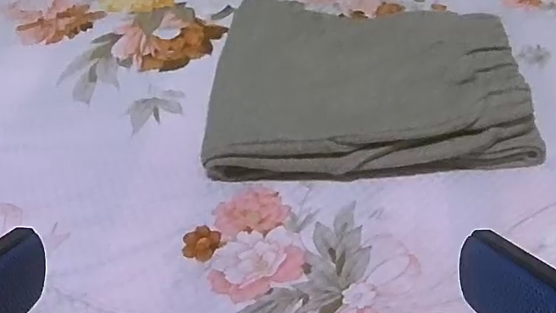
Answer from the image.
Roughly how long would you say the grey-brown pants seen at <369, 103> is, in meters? That's around 0.287 metres.
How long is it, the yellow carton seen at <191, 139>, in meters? I can't tell, because I don't see any yellow carton.
